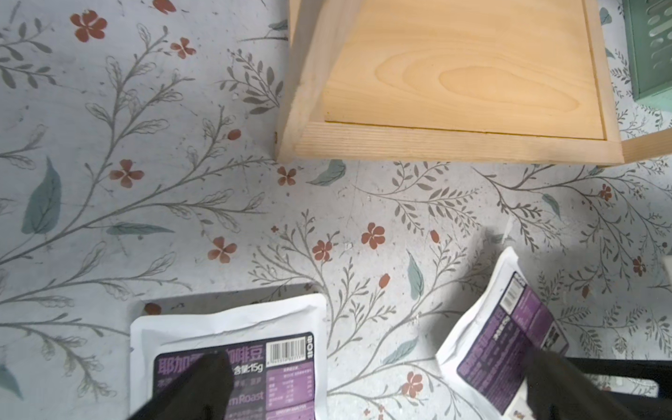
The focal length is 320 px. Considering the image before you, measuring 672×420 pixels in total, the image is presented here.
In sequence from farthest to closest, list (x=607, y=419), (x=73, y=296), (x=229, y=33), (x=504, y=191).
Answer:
(x=504, y=191)
(x=229, y=33)
(x=73, y=296)
(x=607, y=419)

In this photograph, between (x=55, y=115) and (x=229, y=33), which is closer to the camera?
(x=55, y=115)

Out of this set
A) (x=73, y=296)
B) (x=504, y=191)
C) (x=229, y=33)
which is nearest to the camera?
(x=73, y=296)

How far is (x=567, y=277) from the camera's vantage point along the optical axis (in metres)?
0.252

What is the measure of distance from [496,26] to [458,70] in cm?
5.6

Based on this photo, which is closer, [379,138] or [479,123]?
[379,138]

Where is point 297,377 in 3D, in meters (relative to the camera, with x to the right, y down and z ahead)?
(-0.019, 0.087, 0.186)

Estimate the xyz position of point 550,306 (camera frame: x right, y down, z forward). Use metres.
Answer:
(0.177, 0.075, 0.245)

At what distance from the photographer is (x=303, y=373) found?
18.7 centimetres

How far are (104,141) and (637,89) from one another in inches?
18.23

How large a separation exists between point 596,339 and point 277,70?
1.074 ft

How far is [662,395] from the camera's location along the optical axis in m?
0.197

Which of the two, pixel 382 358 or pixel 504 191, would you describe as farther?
pixel 504 191

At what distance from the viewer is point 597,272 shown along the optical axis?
0.261m

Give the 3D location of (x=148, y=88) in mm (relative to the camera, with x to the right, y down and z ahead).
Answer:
(-104, -65, 189)

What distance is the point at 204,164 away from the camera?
0.193 meters

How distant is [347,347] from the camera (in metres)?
0.204

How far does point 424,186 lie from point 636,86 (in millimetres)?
285

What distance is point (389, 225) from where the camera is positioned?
0.712 ft

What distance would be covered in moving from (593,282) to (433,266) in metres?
0.164

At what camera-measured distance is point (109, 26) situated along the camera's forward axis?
187 millimetres

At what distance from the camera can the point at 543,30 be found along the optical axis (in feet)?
0.787

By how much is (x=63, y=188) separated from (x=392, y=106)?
0.183m
